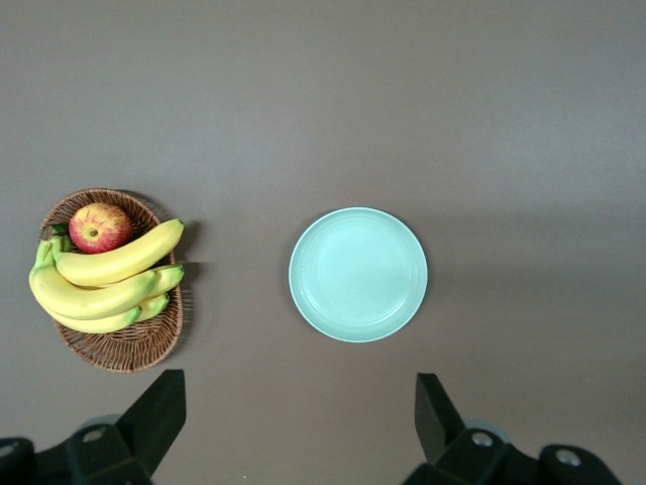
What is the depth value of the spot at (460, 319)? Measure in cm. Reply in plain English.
Seen from the camera, the spot at (460, 319) lies at a depth of 59.0 cm.
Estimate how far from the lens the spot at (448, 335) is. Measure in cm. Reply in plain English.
Relative to the camera, the spot at (448, 335) sits at a depth of 59.5 cm.
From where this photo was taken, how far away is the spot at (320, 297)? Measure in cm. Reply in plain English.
The spot at (320, 297) has a depth from the camera of 58.9 cm.
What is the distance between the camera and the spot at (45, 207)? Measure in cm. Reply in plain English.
The camera depth at the spot at (45, 207) is 59.0 cm.
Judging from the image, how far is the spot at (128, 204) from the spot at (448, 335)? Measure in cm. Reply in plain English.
The spot at (448, 335) lies at a distance from the spot at (128, 204) of about 51.1 cm.
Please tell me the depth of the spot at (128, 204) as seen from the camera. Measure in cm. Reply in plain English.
The distance from the camera to the spot at (128, 204) is 55.9 cm.
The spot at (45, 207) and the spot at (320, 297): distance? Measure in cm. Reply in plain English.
Between the spot at (45, 207) and the spot at (320, 297), the distance is 43.9 cm.
